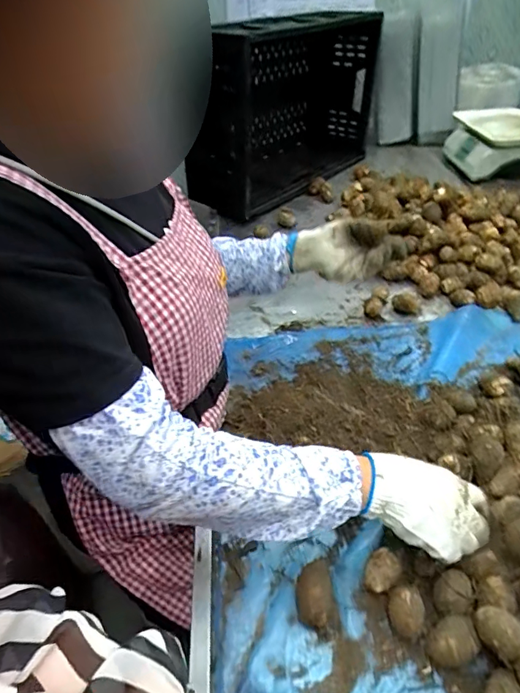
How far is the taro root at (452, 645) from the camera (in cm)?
43.9
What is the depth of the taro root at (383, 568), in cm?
49.6
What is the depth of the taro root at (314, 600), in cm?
48.8
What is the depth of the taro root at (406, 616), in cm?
46.3
